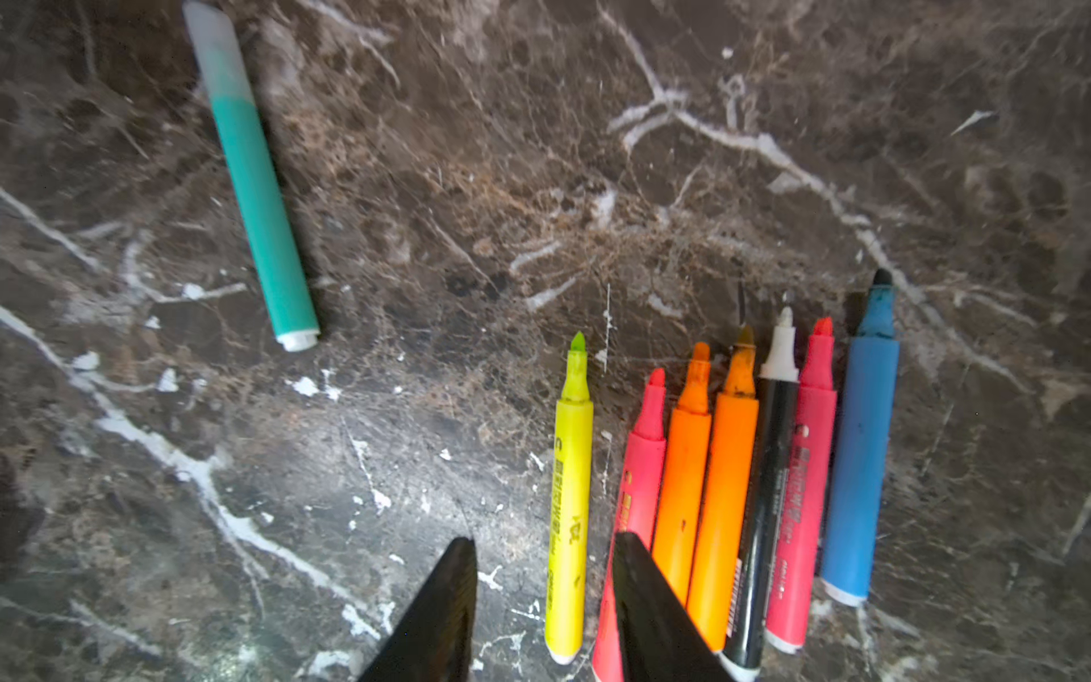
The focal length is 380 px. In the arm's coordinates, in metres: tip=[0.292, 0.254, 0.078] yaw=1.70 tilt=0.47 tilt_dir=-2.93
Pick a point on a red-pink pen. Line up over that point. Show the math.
Red-pink pen: at (640, 473)
Spot straight below the gripper: (551, 475)
Gap right in the image ≈ 0.035 m
Gap up in the image ≈ 0.001 m
Image right, in the arm's axes = (cos(yaw), sin(yaw)) = (cos(1.70), sin(1.70)) = (-0.129, 0.992)
Image up, in the arm's axes = (-sin(yaw), cos(yaw)) = (-0.992, -0.129)
Move = gap right · image right + gap up · image up = 0.035 · (-0.129, 0.992) + 0.001 · (-0.992, -0.129) = (-0.006, 0.035) m
Target = tip + move = (0.292, 0.254) + (-0.006, 0.035) = (0.286, 0.289) m
Distance to move = √((-0.006)² + 0.035²) = 0.036 m
Already lined up (within 0.02 m)? 0.036 ≥ 0.02, so no
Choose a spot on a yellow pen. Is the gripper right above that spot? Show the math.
Yellow pen: at (569, 502)
Spot straight below the gripper: (551, 475)
Gap right in the image ≈ 0.008 m
Gap up in the image ≈ -0.009 m
Image right, in the arm's axes = (cos(yaw), sin(yaw)) = (cos(1.70), sin(1.70)) = (-0.129, 0.992)
Image up, in the arm's axes = (-sin(yaw), cos(yaw)) = (-0.992, -0.129)
Move = gap right · image right + gap up · image up = 0.008 · (-0.129, 0.992) + (-0.009) · (-0.992, -0.129) = (0.008, 0.009) m
Target = tip + move = (0.292, 0.254) + (0.008, 0.009) = (0.300, 0.263) m
Distance to move = √(0.008² + 0.009²) = 0.012 m
Lined up (within 0.02 m)? 0.012 < 0.02, so yes
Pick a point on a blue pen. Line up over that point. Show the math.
Blue pen: at (860, 461)
Spot straight below the gripper: (551, 475)
Gap right in the image ≈ 0.119 m
Gap up in the image ≈ 0.008 m
Image right, in the arm's axes = (cos(yaw), sin(yaw)) = (cos(1.70), sin(1.70)) = (-0.129, 0.992)
Image up, in the arm's axes = (-sin(yaw), cos(yaw)) = (-0.992, -0.129)
Move = gap right · image right + gap up · image up = 0.119 · (-0.129, 0.992) + 0.008 · (-0.992, -0.129) = (-0.023, 0.117) m
Target = tip + move = (0.292, 0.254) + (-0.023, 0.117) = (0.269, 0.371) m
Distance to move = √((-0.023)² + 0.117²) = 0.119 m
Already lined up (within 0.02 m)? 0.119 ≥ 0.02, so no
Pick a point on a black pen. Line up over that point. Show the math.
Black pen: at (768, 502)
Spot straight below the gripper: (551, 475)
Gap right in the image ≈ 0.085 m
Gap up in the image ≈ -0.008 m
Image right, in the arm's axes = (cos(yaw), sin(yaw)) = (cos(1.70), sin(1.70)) = (-0.129, 0.992)
Image up, in the arm's axes = (-sin(yaw), cos(yaw)) = (-0.992, -0.129)
Move = gap right · image right + gap up · image up = 0.085 · (-0.129, 0.992) + (-0.008) · (-0.992, -0.129) = (-0.003, 0.085) m
Target = tip + move = (0.292, 0.254) + (-0.003, 0.085) = (0.289, 0.339) m
Distance to move = √((-0.003)² + 0.085²) = 0.085 m
Already lined up (within 0.02 m)? 0.085 ≥ 0.02, so no
